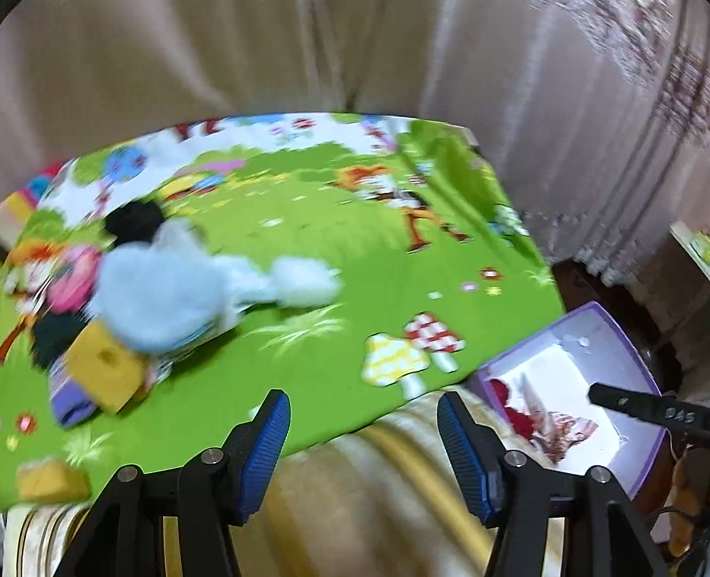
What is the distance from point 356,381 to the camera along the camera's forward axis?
0.264 metres

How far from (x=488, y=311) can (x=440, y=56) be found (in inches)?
22.68

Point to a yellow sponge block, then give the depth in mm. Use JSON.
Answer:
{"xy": [102, 368], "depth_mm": 178}

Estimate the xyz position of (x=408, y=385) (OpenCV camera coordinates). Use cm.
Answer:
(4.9, 8.7, 26.7)

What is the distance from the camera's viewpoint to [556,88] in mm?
563

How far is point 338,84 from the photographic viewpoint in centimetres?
58.0

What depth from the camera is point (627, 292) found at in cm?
140.0

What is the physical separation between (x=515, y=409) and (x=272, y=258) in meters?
0.376

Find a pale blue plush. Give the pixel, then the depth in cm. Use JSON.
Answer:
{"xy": [165, 294], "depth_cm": 20.1}

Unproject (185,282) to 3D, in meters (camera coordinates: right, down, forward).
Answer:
(-0.126, -0.007, 0.206)

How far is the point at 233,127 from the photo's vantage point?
55.6 centimetres

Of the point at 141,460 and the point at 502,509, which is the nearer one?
the point at 502,509

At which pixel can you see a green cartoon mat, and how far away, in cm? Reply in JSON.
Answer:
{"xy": [317, 369], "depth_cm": 26.7}

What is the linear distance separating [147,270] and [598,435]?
2.036 ft

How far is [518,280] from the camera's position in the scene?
392 millimetres

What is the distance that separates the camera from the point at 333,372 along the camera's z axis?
268 mm

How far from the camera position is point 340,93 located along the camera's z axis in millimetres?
607

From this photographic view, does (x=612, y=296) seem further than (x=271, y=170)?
Yes

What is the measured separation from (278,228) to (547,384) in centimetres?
46.2

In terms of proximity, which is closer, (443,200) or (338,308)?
(338,308)
